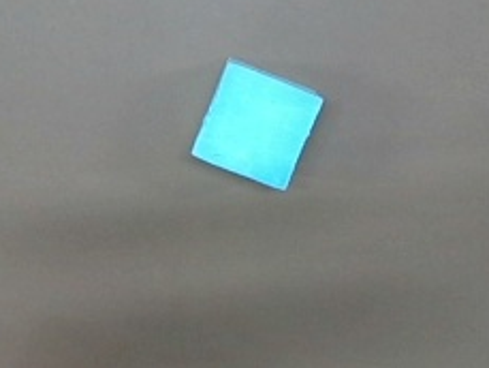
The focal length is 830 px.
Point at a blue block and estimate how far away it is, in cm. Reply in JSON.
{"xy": [259, 118], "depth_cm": 48.9}
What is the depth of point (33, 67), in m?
0.54
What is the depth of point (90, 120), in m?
0.55
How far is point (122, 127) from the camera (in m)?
0.55
